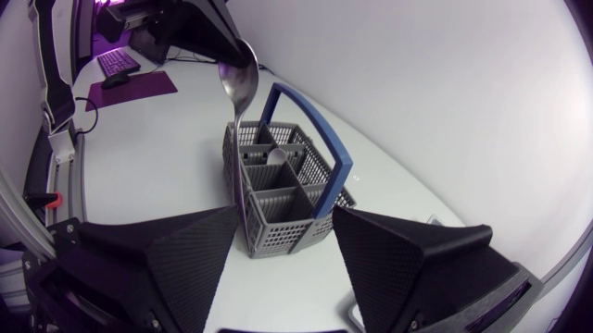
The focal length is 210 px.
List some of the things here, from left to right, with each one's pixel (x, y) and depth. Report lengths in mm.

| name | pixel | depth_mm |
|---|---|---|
| purple mouse pad | [156, 83] | 649 |
| gray cutlery basket | [289, 205] | 314 |

